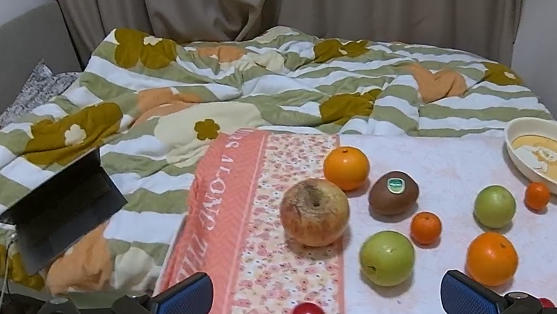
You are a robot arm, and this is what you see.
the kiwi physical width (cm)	5.9
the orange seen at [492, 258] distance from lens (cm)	32.1
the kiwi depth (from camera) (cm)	39.5
